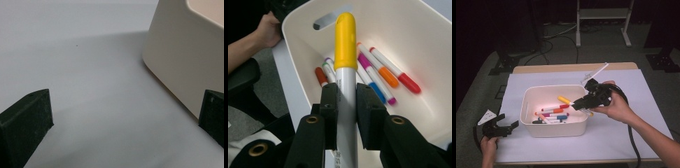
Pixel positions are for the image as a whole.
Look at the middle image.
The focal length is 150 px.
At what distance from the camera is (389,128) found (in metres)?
0.064

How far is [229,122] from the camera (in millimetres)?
1162

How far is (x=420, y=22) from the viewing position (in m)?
0.224

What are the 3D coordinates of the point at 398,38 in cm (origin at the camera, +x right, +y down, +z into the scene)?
(11.0, -8.5, 29.3)

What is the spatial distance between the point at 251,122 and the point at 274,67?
1.616ft

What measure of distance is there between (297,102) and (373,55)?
7.75 inches

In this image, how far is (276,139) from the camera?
0.397 m

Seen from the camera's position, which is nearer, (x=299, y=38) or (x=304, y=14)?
(x=304, y=14)

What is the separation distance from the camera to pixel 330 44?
1.110 feet

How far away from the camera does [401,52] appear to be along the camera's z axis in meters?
0.304

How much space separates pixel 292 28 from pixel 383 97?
0.205 metres

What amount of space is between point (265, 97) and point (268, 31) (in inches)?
37.97

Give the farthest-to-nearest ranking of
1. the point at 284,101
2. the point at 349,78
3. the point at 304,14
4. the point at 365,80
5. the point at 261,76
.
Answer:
1. the point at 261,76
2. the point at 284,101
3. the point at 365,80
4. the point at 304,14
5. the point at 349,78

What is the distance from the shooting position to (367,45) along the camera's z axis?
0.357m

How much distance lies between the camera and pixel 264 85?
1.255 metres

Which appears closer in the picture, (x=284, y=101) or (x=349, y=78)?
(x=349, y=78)

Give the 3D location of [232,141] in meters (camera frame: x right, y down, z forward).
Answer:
(-0.307, 0.165, 0.414)
